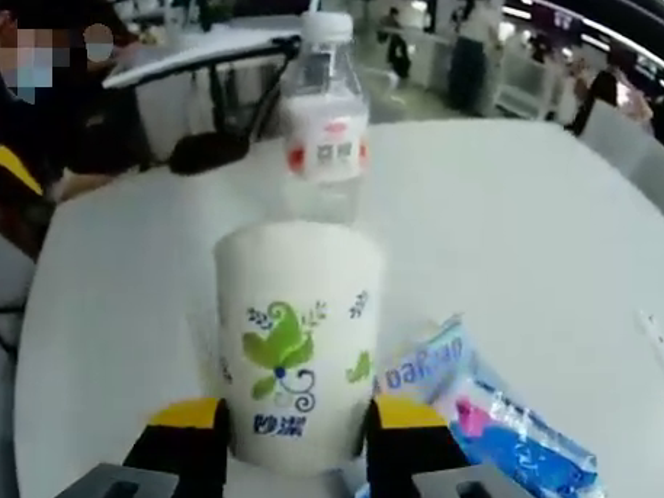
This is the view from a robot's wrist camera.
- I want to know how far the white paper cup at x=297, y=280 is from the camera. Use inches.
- 3.7 in
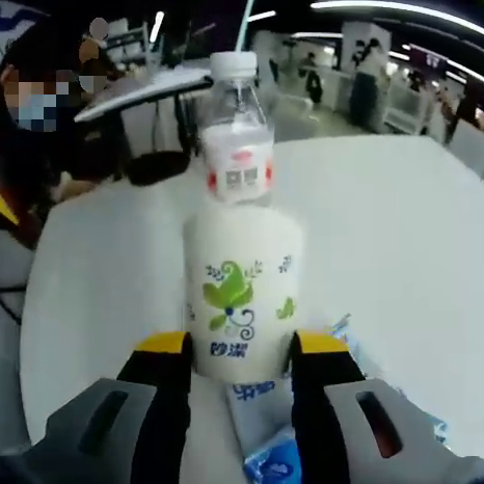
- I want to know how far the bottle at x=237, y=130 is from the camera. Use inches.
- 5.4 in
